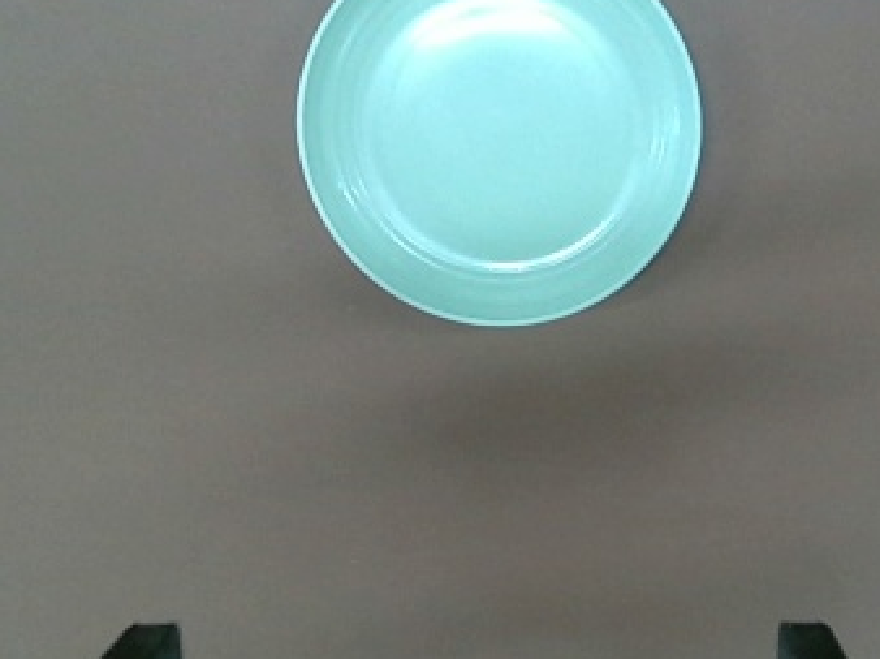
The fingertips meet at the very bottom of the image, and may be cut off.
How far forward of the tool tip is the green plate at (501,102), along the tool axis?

Still 35.1 cm.

